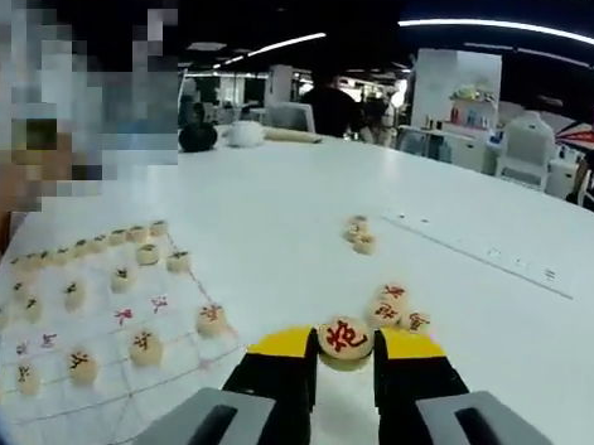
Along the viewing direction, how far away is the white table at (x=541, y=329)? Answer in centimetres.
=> About 14.8 cm
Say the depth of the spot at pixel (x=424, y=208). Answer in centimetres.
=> About 40.8 cm
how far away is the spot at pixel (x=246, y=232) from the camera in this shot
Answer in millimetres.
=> About 328 mm
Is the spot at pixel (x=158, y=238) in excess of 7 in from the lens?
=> Yes
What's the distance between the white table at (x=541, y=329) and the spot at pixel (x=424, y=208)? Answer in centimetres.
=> About 29.0 cm
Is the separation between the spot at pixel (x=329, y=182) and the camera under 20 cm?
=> No
